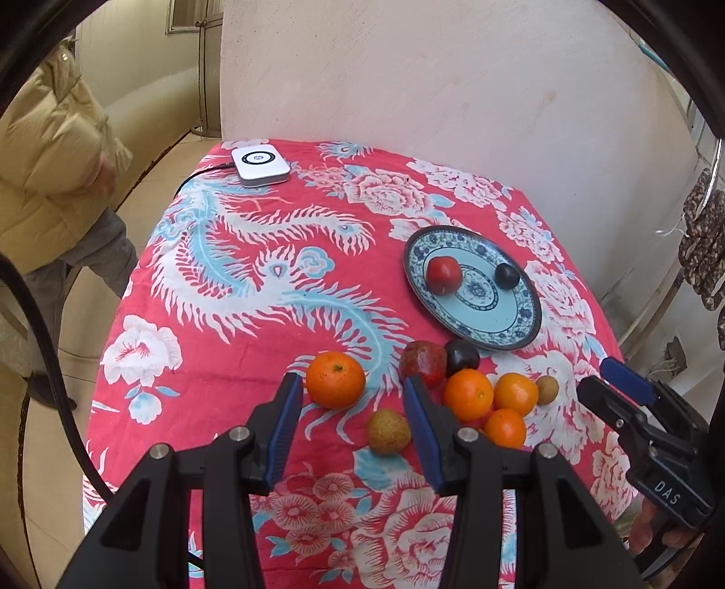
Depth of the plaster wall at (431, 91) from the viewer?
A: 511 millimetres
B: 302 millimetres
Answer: B
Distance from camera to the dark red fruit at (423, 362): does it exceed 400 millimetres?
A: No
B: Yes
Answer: A
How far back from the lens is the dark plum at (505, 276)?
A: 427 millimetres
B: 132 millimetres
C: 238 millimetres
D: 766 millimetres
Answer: C
